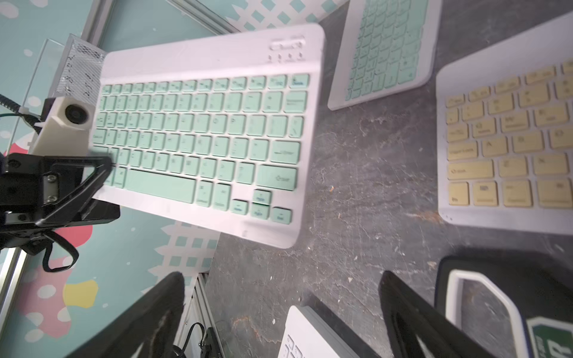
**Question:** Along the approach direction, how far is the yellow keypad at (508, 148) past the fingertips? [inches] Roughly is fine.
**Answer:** 4 inches

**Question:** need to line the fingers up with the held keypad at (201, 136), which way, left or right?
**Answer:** left

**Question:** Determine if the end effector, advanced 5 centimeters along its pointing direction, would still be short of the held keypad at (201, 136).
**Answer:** yes

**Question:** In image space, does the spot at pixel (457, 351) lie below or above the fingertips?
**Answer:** below

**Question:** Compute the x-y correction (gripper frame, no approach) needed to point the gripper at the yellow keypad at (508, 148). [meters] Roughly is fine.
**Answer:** right: 0.18 meters, up: 0.03 meters

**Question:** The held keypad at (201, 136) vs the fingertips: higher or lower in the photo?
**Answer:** higher

